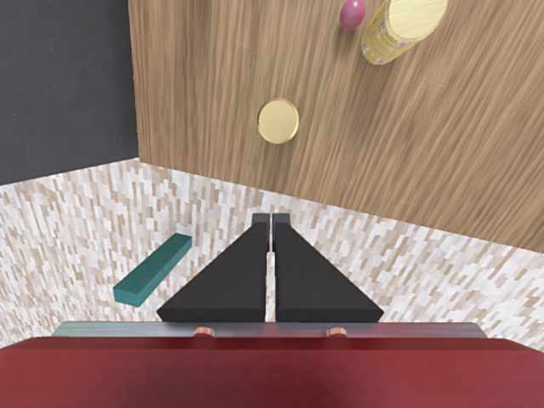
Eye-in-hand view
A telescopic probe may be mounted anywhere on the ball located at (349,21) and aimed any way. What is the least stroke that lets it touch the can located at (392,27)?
1 cm
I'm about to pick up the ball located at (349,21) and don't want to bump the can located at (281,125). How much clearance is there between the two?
15 cm
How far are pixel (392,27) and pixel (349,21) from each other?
9 cm
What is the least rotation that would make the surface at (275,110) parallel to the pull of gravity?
90 degrees
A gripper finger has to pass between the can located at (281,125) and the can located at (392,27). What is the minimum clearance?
15 cm
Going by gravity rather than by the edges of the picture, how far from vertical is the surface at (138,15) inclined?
90 degrees
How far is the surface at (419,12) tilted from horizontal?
0 degrees
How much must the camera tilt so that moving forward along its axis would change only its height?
23 degrees
